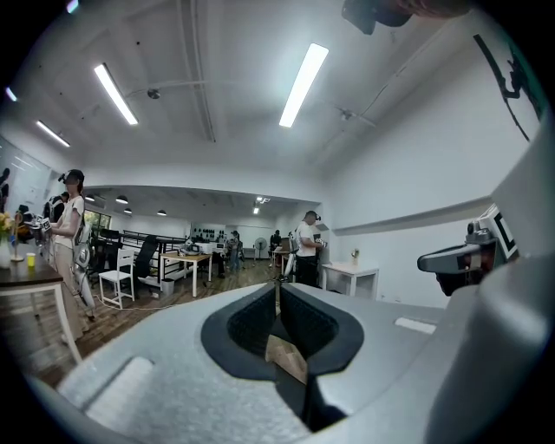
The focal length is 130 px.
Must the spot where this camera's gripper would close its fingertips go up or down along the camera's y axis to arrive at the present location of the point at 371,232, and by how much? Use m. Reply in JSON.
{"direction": "down", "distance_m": 0.170}

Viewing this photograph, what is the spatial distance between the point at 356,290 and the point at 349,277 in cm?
32.6

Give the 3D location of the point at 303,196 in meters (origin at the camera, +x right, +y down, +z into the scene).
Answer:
(0.636, -0.578, 3.096)

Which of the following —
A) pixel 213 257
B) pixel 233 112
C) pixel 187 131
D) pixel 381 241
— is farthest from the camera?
pixel 213 257

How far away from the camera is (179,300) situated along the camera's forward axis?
69.98 inches

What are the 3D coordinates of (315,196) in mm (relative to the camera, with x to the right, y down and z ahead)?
(965, -599, 3178)

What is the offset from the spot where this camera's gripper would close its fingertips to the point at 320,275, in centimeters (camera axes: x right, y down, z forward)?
(111.2, 136.4, 300.7)

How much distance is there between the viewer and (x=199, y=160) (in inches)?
104.94

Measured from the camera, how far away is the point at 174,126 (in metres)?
2.298

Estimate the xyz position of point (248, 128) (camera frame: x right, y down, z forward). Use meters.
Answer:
(-0.634, -2.055, 2.550)

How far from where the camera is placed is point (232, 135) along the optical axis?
2763 millimetres

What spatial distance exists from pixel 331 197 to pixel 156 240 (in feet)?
13.363

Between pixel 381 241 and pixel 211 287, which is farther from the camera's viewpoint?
pixel 211 287

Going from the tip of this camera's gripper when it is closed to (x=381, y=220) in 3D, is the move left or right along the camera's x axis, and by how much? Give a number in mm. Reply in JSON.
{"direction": "right", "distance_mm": 1657}

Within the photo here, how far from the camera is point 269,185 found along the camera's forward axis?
2.952 metres

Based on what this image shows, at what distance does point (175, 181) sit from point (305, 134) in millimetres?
3075

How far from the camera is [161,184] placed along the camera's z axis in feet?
7.754

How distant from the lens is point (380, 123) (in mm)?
1628

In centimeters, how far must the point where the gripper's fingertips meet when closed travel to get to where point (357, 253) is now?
268.6

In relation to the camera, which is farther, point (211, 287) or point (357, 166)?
point (211, 287)

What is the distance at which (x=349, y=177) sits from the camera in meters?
2.457

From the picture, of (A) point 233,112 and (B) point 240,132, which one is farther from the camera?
(B) point 240,132

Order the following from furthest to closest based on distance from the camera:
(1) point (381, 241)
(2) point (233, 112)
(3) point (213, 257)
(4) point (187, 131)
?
(3) point (213, 257)
(4) point (187, 131)
(2) point (233, 112)
(1) point (381, 241)

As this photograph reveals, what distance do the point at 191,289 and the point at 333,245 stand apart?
3387 millimetres

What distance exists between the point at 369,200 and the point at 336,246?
1.321 metres

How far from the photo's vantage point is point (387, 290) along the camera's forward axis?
152.1 cm

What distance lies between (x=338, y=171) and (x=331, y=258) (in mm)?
2063
